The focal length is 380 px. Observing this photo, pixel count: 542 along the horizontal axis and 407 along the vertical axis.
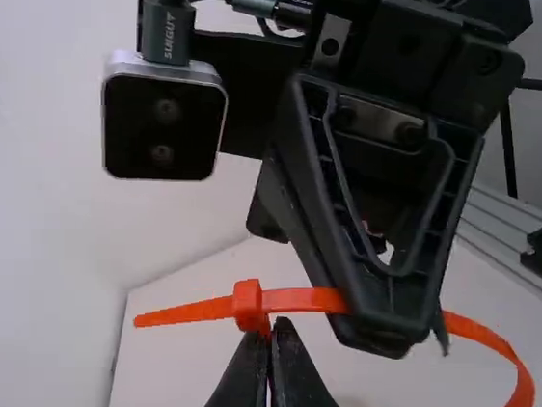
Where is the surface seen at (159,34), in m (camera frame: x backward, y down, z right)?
(-0.122, -0.056, -0.037)

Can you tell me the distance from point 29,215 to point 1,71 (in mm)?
277

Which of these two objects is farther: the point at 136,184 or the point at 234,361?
the point at 136,184

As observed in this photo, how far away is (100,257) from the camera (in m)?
0.885

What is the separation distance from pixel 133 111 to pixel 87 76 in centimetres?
72.6

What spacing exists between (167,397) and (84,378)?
15.1cm

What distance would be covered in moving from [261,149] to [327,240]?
0.270 feet

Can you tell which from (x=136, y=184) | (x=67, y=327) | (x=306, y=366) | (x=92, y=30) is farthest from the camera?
(x=136, y=184)

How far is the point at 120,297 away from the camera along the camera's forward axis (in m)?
0.896

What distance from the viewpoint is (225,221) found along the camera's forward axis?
0.932 meters

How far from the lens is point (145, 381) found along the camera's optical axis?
25.65 inches

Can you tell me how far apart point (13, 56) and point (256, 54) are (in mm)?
765

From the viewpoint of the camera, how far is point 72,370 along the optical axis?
610 mm

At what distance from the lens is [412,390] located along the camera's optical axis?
1.556 feet

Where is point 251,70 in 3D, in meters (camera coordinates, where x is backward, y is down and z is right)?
(-0.144, -0.051, -0.008)

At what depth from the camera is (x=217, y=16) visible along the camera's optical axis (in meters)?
0.751

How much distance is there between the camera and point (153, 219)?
88.7cm

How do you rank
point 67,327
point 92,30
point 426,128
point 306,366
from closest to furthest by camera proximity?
point 306,366, point 426,128, point 67,327, point 92,30

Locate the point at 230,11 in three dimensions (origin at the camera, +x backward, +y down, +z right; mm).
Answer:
(-752, -388, -83)

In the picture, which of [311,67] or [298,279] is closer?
[311,67]

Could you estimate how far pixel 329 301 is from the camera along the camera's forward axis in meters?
0.080

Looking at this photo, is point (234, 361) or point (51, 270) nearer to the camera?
point (234, 361)

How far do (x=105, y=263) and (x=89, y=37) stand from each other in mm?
500
